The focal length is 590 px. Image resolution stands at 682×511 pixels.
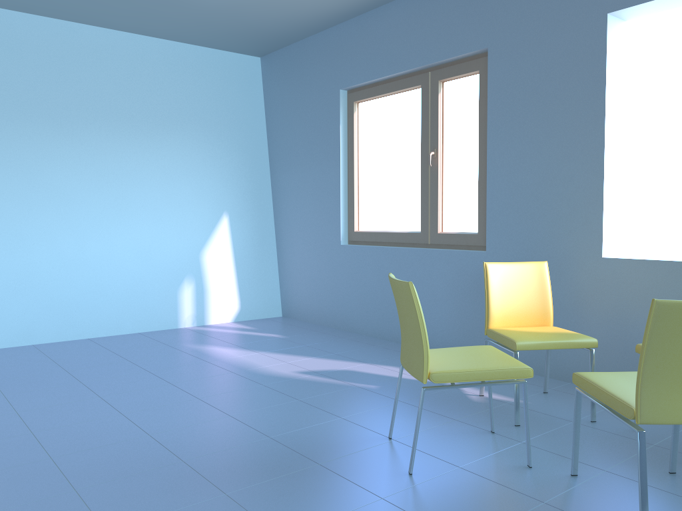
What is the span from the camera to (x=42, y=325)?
14.6ft

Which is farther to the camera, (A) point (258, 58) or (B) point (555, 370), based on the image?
(A) point (258, 58)

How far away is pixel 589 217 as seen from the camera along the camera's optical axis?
3.17 metres

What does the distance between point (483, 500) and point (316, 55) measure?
4035mm

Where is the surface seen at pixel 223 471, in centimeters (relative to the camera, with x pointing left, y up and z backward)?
(43, -79, -217)

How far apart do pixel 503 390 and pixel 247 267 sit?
294 cm

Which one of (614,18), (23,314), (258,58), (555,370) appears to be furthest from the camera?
(258,58)

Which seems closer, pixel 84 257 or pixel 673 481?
pixel 673 481

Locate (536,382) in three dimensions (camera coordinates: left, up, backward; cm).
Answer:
(-110, -71, -332)

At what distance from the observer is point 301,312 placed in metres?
5.38

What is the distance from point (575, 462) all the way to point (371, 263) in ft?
8.67

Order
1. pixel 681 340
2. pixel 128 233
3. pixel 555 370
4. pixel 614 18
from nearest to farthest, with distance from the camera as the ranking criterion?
pixel 681 340 → pixel 614 18 → pixel 555 370 → pixel 128 233

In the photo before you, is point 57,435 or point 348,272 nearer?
point 57,435

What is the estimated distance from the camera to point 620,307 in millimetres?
3064

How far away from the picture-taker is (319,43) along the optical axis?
4994 millimetres

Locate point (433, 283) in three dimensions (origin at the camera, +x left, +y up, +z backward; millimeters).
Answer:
(-638, -196, -4087)

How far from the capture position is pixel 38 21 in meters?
4.53

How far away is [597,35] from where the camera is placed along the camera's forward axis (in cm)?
310

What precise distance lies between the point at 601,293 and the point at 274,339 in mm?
2406

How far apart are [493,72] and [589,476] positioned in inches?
96.1

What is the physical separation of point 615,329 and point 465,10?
2162mm

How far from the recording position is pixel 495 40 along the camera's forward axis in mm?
3601

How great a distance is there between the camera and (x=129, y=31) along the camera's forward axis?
16.2ft
